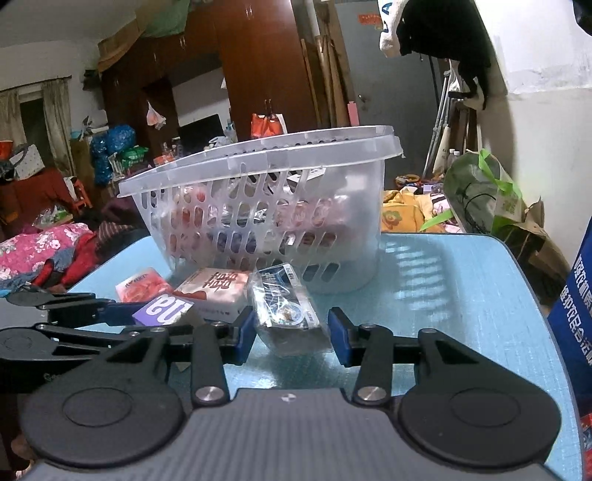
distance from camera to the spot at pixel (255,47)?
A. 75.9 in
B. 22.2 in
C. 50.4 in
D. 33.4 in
A

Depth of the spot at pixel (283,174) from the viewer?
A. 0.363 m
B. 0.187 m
B

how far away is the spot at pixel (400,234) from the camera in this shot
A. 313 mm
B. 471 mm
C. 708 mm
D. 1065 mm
A

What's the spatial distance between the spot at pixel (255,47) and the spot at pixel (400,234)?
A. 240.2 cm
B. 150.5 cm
A

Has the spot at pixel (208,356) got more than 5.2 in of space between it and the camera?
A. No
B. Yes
A

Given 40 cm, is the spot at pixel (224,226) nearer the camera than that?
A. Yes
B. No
A

